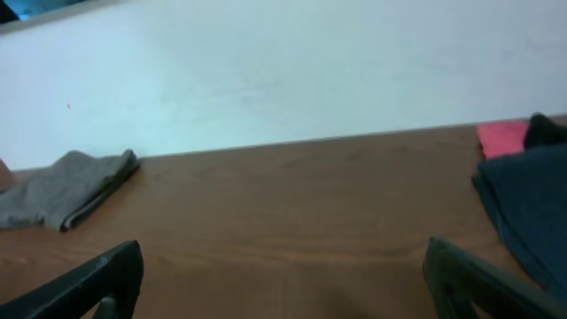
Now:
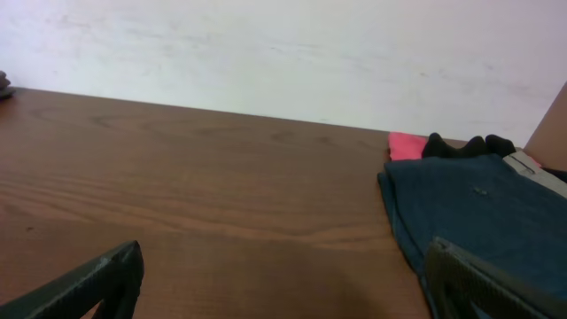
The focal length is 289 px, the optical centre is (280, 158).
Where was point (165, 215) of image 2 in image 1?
[271, 251]
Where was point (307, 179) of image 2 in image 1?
[395, 195]
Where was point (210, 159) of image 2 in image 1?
[299, 192]
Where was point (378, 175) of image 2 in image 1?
[473, 177]
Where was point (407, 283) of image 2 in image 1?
hidden
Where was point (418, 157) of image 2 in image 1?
[519, 148]
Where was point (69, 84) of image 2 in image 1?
[175, 147]
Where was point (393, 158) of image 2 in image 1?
[488, 154]
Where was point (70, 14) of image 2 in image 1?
[167, 93]
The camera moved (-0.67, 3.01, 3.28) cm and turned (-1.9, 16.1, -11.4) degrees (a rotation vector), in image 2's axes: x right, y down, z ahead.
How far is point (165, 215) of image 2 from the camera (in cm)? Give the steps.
Match in image 1: (271, 251)
Lens distortion: small
Corrected for the turn = (271, 251) rotated by (1.9, -16.1, 11.4) degrees = (169, 234)
Disparity in y = 234 - 215 = 19 px
Pixels from centre = 234 - 158 = 76 px
Depth = (focal length * move down - pixels from centre * move ahead) / disparity = (289 * 3.01 - 76 * 3.28) / 19 = (869.89 - 249.28) / 19 = 620.61 / 19 = 32.7 cm
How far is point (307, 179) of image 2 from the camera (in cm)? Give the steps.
Match in image 1: (395, 195)
Lens distortion: small
Corrected for the turn = (395, 195) rotated by (1.9, -16.1, 11.4) degrees = (301, 196)
Disparity in y = 196 - 179 = 17 px
Pixels from centre = 196 - 158 = 38 px
Depth = (focal length * move down - pixels from centre * move ahead) / disparity = (289 * 3.01 - 38 * 3.28) / 17 = (869.89 - 124.64) / 17 = 745.25 / 17 = 43.8 cm
